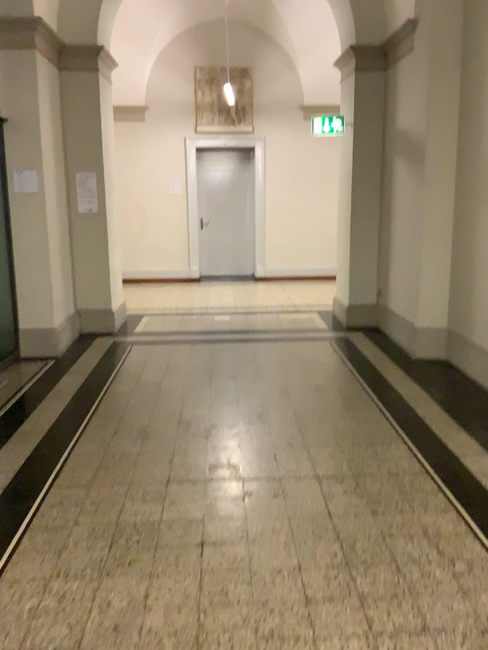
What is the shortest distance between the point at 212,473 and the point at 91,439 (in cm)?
90

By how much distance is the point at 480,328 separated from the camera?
15.7 feet

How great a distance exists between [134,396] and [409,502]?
2.27 m

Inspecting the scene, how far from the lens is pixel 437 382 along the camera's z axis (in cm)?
483

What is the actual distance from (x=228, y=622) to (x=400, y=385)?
276 centimetres

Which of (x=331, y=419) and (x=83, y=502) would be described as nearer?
(x=83, y=502)

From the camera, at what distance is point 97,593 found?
2.39 metres

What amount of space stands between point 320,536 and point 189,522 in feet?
2.00

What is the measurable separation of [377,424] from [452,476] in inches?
28.0

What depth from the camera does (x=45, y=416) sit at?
4152mm

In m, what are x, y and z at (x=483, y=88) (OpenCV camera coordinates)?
(1.81, -1.79, 4.54)

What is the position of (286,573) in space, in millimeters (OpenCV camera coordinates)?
(170, 997, 2488)

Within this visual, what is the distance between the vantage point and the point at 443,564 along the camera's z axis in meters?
2.52

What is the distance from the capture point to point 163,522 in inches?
114

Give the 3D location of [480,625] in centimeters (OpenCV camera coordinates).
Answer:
(83, 106, 218)

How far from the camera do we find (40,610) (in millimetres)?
2301

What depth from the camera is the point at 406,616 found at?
87.6 inches

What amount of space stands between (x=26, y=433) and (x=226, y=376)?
5.40ft

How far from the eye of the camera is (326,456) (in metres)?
3.58
